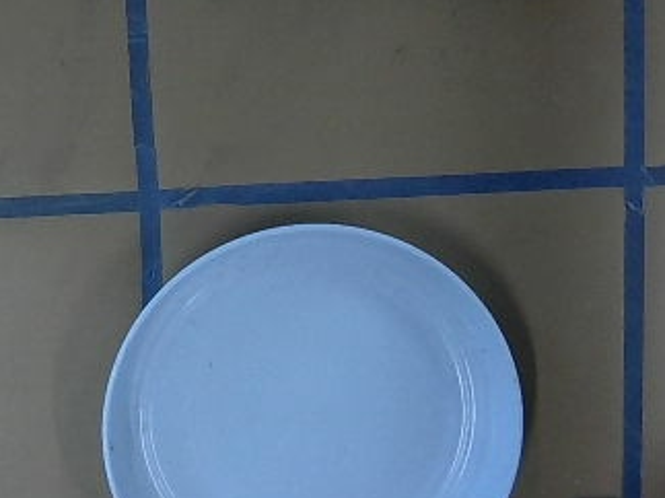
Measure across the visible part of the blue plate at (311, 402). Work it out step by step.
True size ≈ 20.3 cm
Edge pixels: (103, 428), (521, 428)
Apparent size = 521 - 103 = 418 px
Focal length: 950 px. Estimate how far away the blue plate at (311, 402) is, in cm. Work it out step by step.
Distance from the camera = focal length · true size / apparent size = 950 · 20.3 / 418 = 46.1 cm
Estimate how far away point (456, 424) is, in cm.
47.7
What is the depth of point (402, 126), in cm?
46.7
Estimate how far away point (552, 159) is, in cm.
47.0
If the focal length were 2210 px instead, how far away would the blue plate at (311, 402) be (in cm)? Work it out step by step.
Distance from the camera = focal length · true size / apparent size = 2210 · 20.3 / 418 = 107.3 cm
